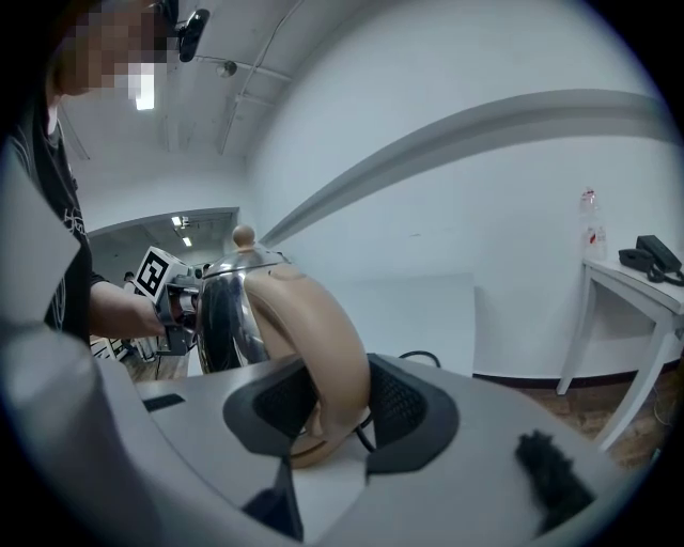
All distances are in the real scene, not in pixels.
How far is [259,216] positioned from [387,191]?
6.037 ft

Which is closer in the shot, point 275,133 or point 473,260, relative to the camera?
point 473,260

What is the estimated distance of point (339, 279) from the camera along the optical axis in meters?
1.39

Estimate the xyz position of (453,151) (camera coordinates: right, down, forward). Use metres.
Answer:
(0.552, -0.601, 0.596)

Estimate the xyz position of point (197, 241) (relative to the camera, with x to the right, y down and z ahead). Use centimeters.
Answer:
(-457.4, -93.5, 401.1)

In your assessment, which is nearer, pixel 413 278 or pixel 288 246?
pixel 413 278

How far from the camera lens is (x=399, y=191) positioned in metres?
0.86

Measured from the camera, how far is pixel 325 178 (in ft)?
3.42

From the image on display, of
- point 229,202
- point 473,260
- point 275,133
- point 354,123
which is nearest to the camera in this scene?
point 473,260

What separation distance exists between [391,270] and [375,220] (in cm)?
34.5

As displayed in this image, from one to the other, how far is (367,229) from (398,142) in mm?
562

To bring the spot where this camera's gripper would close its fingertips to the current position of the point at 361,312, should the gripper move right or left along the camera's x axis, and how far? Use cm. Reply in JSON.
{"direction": "right", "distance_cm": 7.2}

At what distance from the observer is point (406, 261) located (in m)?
0.94

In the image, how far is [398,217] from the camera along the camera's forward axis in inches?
35.71

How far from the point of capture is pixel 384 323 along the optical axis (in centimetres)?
41.8

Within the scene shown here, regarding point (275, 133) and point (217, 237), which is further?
point (217, 237)

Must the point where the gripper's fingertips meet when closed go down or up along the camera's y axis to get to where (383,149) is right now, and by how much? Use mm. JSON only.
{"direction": "up", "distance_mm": 696}

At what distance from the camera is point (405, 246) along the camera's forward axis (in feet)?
3.01

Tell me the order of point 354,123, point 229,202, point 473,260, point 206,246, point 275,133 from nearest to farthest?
point 473,260 → point 354,123 → point 275,133 → point 229,202 → point 206,246

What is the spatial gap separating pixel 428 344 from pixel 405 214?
786 millimetres

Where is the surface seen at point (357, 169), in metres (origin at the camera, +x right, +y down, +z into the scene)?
(0.091, -0.635, 0.899)

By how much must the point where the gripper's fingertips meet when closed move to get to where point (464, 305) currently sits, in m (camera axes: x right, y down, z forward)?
(0.351, 0.041, 0.282)

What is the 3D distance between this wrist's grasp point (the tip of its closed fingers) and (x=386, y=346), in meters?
0.24

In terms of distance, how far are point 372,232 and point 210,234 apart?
219.76 inches

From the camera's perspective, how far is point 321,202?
1.32 meters

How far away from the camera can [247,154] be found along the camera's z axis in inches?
81.00

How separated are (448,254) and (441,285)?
0.830 feet
